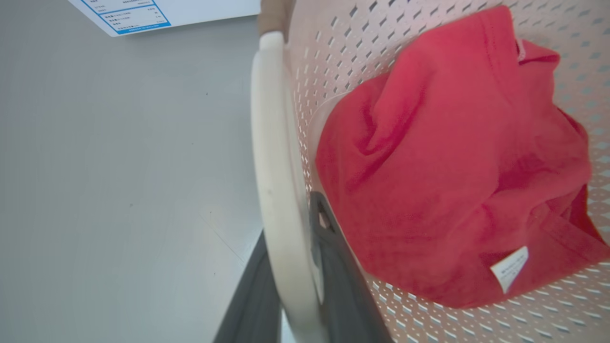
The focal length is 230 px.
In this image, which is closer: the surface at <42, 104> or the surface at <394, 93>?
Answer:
The surface at <394, 93> is in front.
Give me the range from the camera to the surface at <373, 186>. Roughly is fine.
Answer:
That's 0.16 metres.
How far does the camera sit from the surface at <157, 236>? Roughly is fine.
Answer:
I'd estimate 0.22 metres.
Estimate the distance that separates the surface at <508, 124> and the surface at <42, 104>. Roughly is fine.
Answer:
Best guess: 0.40 metres.
